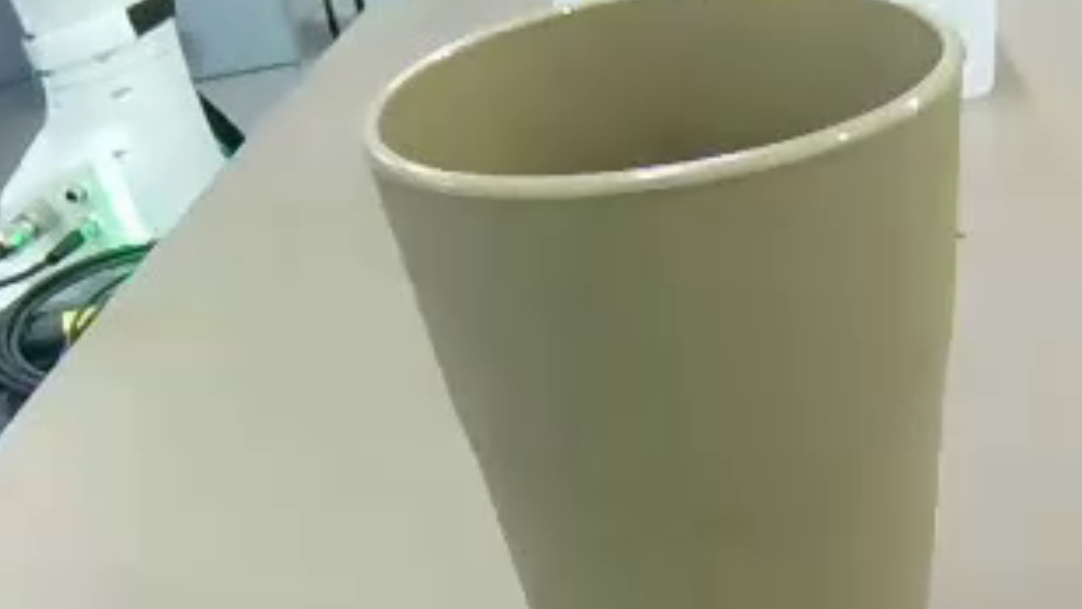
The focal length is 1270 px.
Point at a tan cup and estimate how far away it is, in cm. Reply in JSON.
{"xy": [670, 204], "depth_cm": 14.3}
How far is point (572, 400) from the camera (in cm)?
16.4
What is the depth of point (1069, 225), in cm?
44.2
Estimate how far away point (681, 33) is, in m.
0.21
